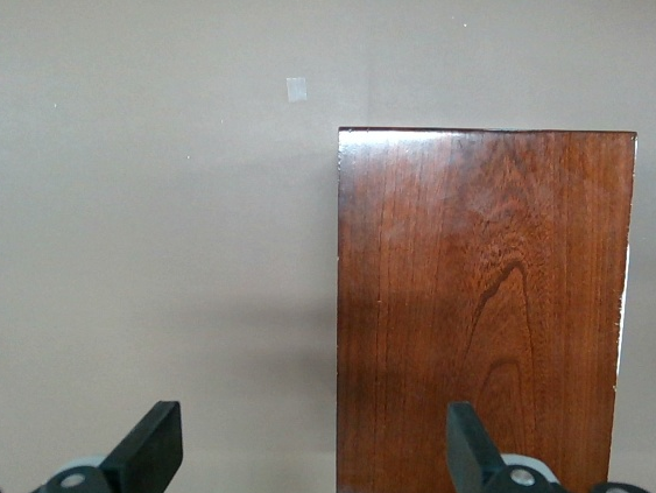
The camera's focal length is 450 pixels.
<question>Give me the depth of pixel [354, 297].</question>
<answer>approx. 40.0 centimeters</answer>
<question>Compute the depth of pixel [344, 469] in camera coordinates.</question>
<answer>approx. 41.7 centimeters</answer>
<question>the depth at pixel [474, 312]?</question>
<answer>approx. 39.8 centimeters</answer>
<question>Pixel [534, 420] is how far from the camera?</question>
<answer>approx. 40.8 centimeters</answer>
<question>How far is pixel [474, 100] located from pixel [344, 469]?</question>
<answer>approx. 46.2 centimeters</answer>
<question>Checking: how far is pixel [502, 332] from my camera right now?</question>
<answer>approx. 39.9 centimeters</answer>
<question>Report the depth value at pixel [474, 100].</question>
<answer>approx. 57.8 centimeters</answer>
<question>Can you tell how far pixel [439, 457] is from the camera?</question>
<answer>approx. 41.4 centimeters</answer>
